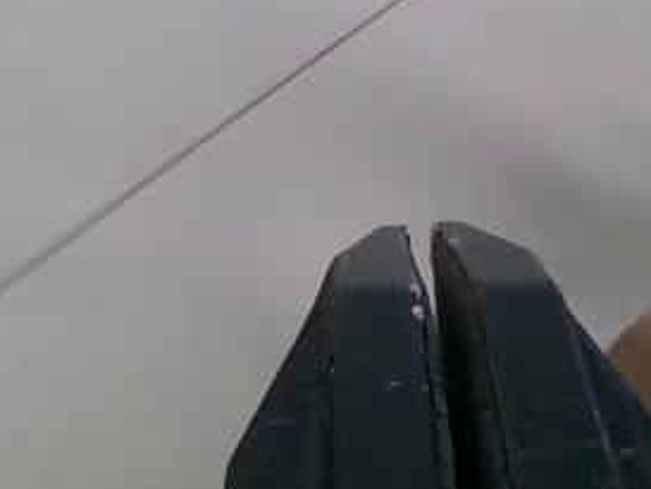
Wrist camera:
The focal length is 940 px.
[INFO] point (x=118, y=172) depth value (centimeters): 30.4
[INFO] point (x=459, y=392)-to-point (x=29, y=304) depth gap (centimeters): 19.1
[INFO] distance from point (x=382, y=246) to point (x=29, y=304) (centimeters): 19.8
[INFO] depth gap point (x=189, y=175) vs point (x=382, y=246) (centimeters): 22.2
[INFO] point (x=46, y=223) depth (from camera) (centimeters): 28.5
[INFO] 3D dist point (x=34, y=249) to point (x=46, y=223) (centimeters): 1.1
